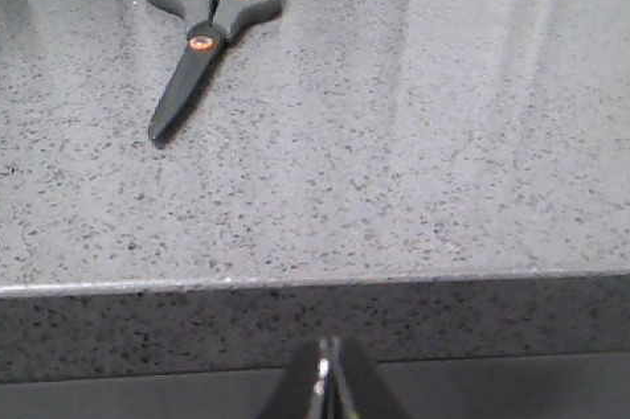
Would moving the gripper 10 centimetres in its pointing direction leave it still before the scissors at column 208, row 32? yes
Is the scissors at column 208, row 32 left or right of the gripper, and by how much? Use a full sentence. The arm's lateral step to align the jaws with the scissors at column 208, row 32 is 5.7 centimetres left.
